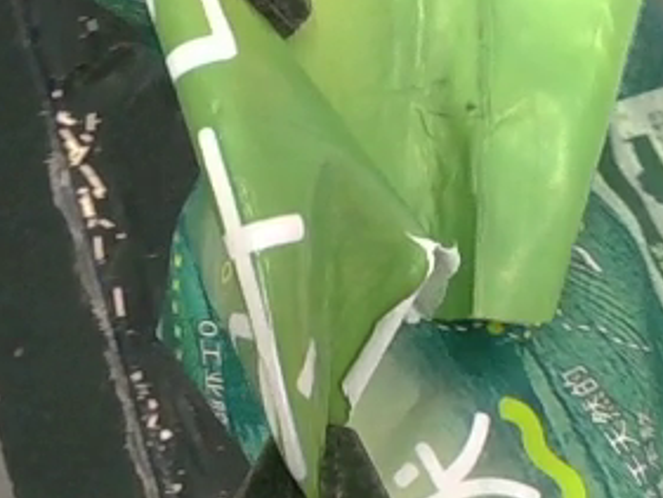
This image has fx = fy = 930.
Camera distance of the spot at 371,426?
15.3 centimetres
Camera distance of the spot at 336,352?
13.9 centimetres
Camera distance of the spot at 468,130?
16.5 centimetres
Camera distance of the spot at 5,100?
33.2 centimetres
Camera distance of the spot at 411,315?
15.1 centimetres
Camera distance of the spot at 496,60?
16.5 centimetres
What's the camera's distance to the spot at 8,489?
32.6 centimetres
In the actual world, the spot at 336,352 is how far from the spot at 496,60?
6.2 centimetres
